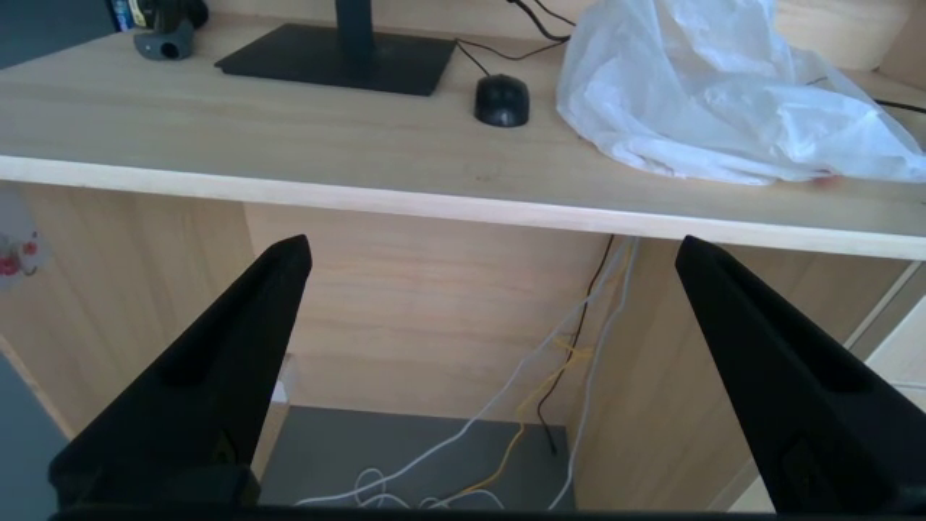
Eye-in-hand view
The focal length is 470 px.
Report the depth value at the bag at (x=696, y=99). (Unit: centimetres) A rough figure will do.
around 33 centimetres
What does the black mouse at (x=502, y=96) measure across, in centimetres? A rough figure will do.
around 5 centimetres
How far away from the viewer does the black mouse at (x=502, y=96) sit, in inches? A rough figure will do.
around 16 inches
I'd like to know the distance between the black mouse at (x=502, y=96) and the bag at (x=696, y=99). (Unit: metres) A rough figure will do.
around 0.15 metres
